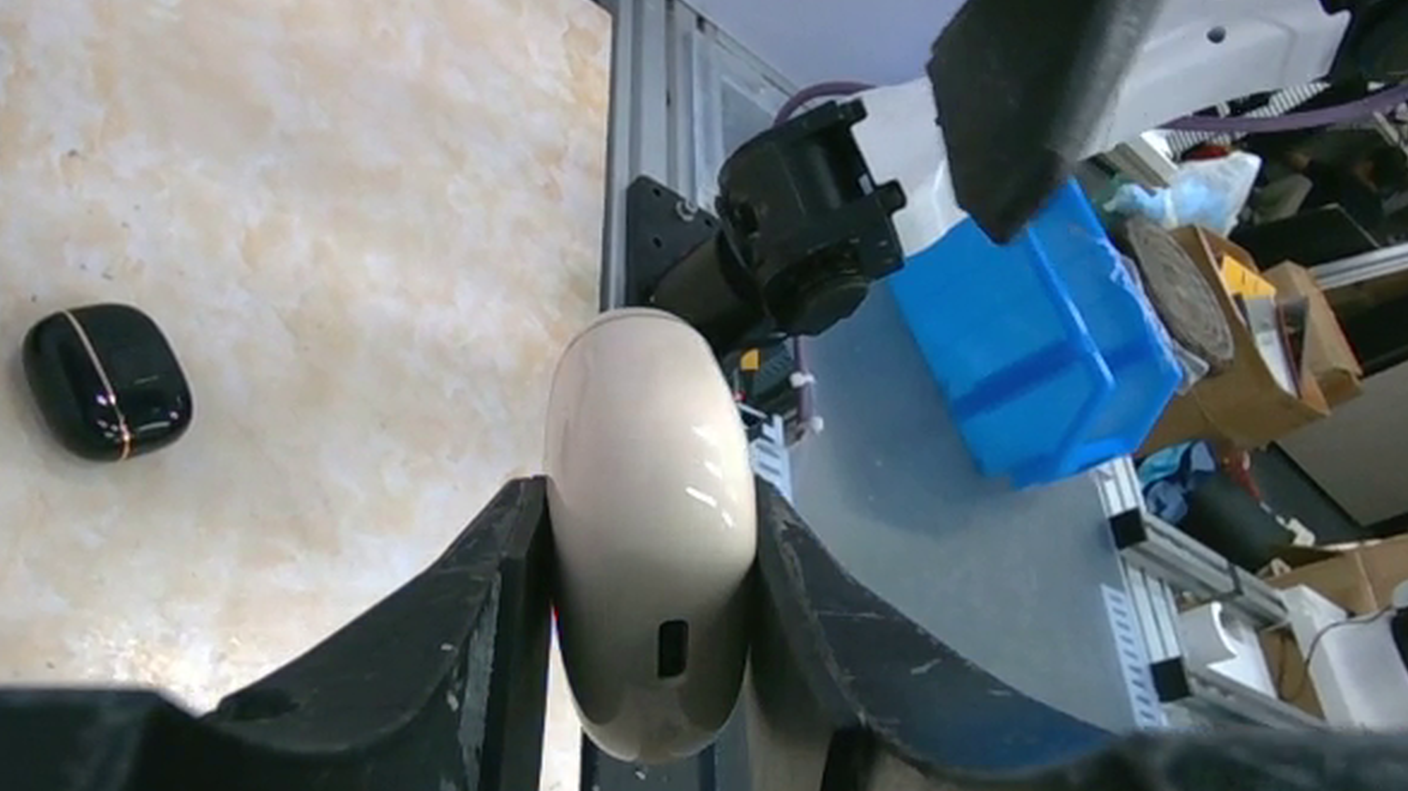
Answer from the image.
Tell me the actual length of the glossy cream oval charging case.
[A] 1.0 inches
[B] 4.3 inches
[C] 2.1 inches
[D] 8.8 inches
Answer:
C
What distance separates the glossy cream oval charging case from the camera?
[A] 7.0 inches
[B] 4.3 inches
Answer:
B
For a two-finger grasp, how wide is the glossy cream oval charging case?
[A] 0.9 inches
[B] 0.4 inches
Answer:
A
